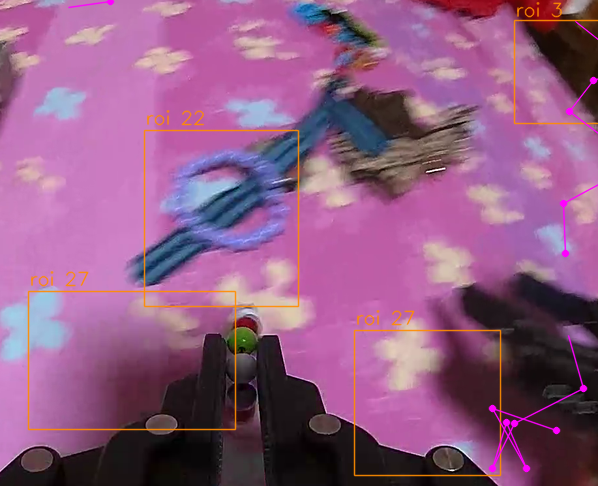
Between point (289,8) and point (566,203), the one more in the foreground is point (566,203).
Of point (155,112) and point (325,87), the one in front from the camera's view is point (155,112).
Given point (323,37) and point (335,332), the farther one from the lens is point (323,37).
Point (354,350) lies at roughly 0.203 meters from the camera.
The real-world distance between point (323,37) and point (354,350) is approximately 0.316 meters.
